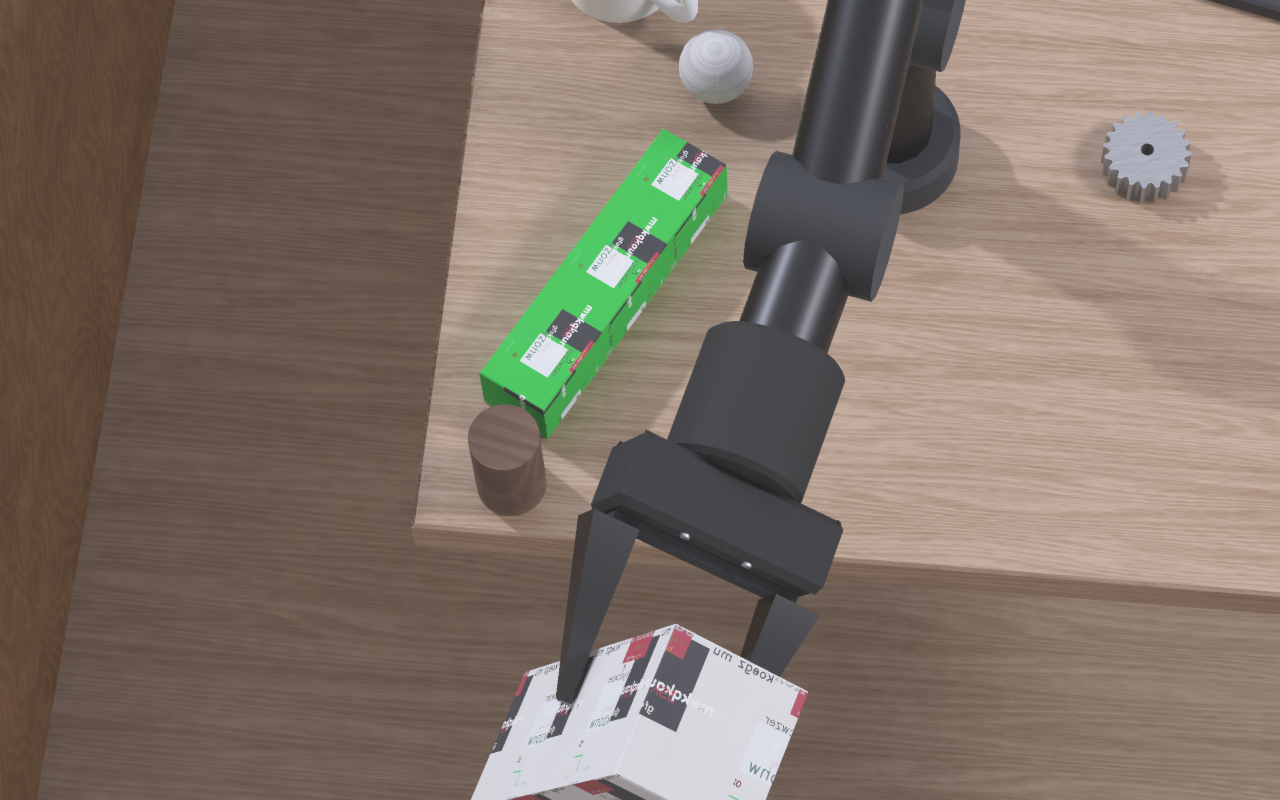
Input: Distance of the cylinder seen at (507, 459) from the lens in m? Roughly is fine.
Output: About 2.1 m
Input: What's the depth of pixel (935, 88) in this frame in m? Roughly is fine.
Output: About 2.2 m
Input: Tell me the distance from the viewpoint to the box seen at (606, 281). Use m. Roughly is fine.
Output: About 2.1 m
